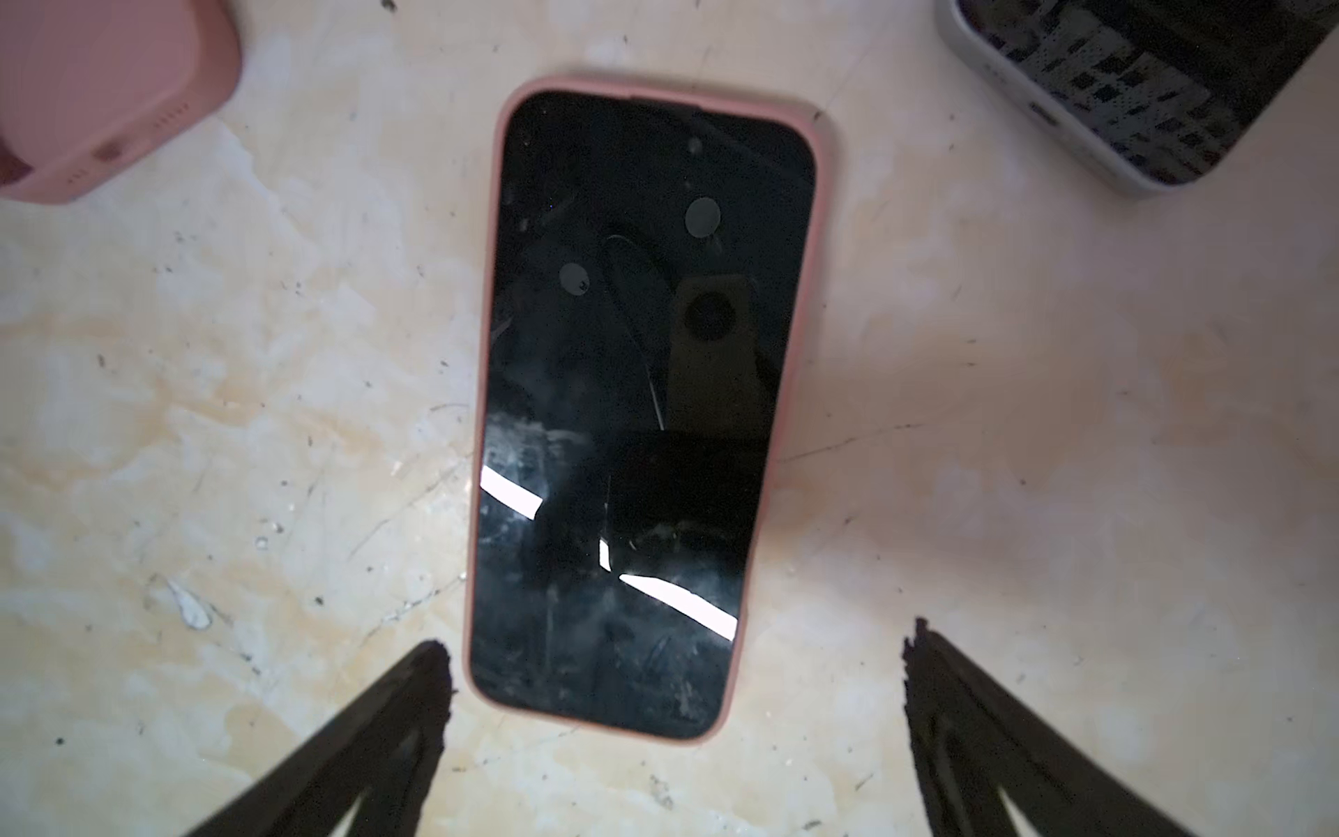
What's your best estimate of how long the phone is in cm? Number only.

16.0

The phone width in cm? Number only.

7.7

What's the z-distance of the table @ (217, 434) from the camera in cm? Number only.

13.1

